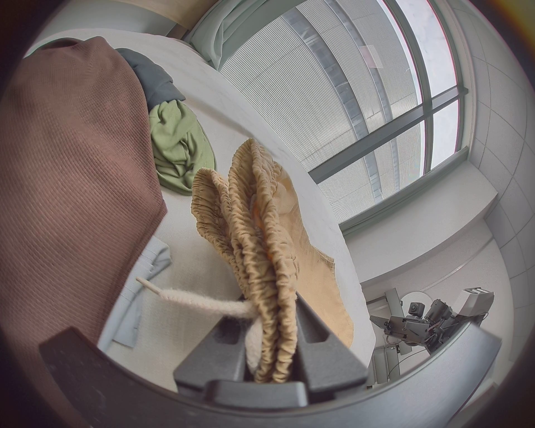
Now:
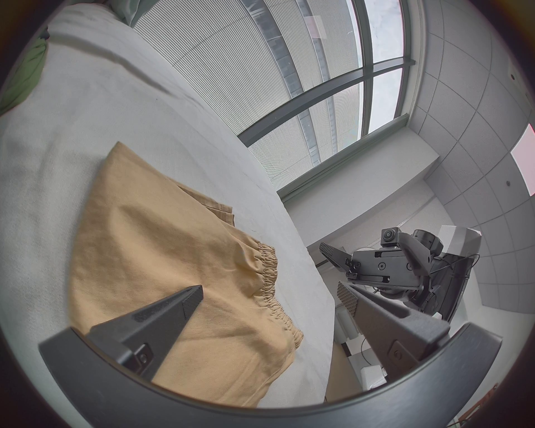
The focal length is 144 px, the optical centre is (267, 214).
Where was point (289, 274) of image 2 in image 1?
[349, 307]
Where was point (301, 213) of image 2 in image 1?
[359, 248]
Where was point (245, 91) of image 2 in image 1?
[318, 135]
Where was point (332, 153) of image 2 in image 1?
[394, 189]
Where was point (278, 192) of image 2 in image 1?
[340, 227]
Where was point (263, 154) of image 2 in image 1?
[330, 190]
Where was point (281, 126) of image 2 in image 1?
[348, 166]
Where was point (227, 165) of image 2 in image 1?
[314, 216]
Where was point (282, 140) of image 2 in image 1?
[348, 178]
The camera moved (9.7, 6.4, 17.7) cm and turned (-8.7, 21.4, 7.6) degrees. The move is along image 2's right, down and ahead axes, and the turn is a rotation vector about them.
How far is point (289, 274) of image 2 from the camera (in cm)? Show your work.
Same point in image 1: (349, 307)
Lens distortion: too large to triangulate
Estimated depth ≈ 40.7 cm
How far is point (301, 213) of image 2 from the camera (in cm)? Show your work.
Same point in image 1: (359, 248)
Lens distortion: too large to triangulate
Estimated depth ≈ 200.6 cm
